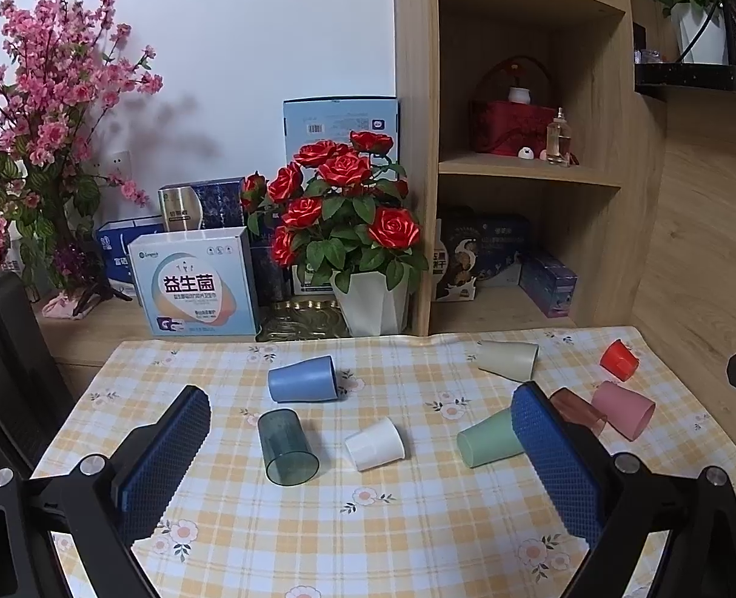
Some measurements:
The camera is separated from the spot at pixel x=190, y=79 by 77.8 centimeters.
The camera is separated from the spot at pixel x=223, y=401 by 58.4 centimeters.
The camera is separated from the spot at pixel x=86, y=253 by 85.2 centimeters.
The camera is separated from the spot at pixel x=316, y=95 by 83.5 centimeters.
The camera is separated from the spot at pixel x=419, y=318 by 72.0 centimeters.
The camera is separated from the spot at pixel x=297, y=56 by 78.1 centimeters.
